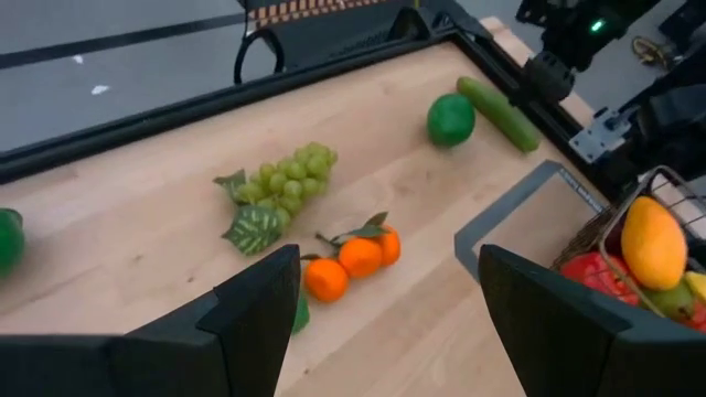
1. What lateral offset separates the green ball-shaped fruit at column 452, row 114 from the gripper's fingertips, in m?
Probably 0.118 m to the right.
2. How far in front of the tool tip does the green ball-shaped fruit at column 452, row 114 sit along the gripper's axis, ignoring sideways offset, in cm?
I'd say 39.3 cm.
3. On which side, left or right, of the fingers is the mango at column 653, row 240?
My answer: right.
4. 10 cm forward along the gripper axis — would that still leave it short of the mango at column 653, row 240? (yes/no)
yes
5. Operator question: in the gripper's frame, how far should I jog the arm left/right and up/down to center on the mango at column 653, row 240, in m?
Go 0.320 m to the right and 0.119 m down.
